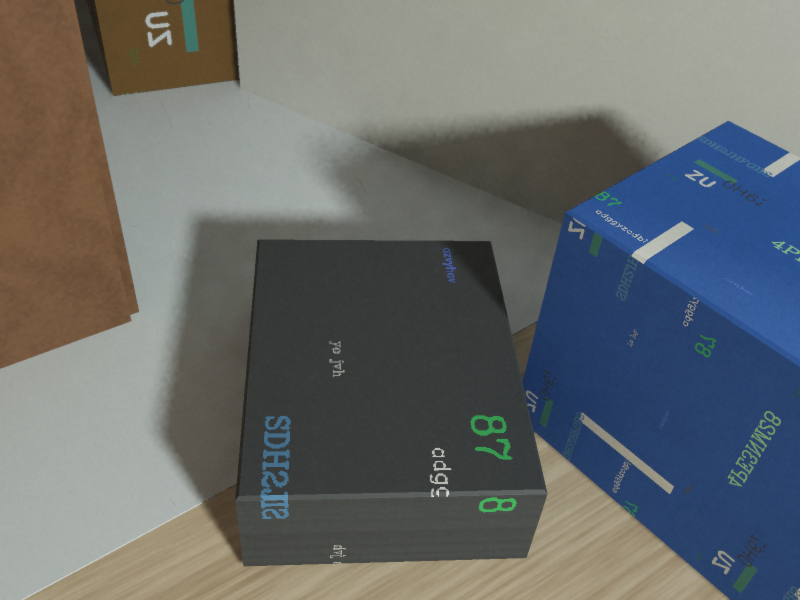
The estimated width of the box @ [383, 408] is 0.069m.
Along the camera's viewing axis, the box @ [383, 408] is 0.204m out.
